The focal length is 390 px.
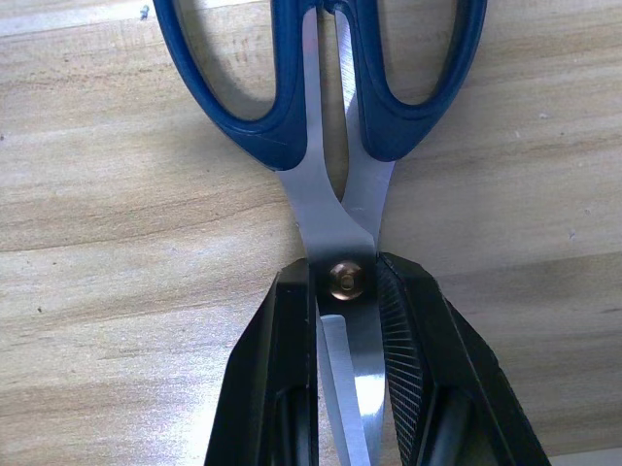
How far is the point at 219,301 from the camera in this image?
4.43 inches

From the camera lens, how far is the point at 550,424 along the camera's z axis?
119 mm

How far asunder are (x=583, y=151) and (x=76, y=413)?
170 mm

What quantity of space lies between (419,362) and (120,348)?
0.09 meters

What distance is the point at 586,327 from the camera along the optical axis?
0.12 meters

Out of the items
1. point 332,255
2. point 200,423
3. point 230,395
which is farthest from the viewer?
point 200,423

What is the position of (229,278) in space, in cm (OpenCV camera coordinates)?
(-2.3, 1.3, 11.2)

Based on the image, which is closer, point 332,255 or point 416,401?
point 416,401

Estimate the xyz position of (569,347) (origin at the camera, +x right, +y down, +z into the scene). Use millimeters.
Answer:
(80, 35, 116)

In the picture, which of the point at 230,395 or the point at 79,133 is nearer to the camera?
the point at 230,395

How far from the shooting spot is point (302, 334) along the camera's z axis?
69 mm

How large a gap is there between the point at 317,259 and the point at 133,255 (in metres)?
0.05

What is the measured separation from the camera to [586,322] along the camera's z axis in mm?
115

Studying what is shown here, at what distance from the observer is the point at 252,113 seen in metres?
0.10

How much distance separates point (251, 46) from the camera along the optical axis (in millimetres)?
98

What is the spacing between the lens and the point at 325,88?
0.09 metres

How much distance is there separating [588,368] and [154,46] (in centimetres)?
15.9

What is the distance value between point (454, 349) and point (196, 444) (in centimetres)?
9.3

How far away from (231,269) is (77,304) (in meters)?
0.05

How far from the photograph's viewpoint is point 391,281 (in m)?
0.09

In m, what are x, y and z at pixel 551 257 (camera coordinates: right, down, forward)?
(0.072, 0.007, 0.112)

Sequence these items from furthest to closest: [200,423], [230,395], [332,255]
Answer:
1. [200,423]
2. [332,255]
3. [230,395]

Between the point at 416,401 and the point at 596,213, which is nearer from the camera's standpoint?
the point at 416,401
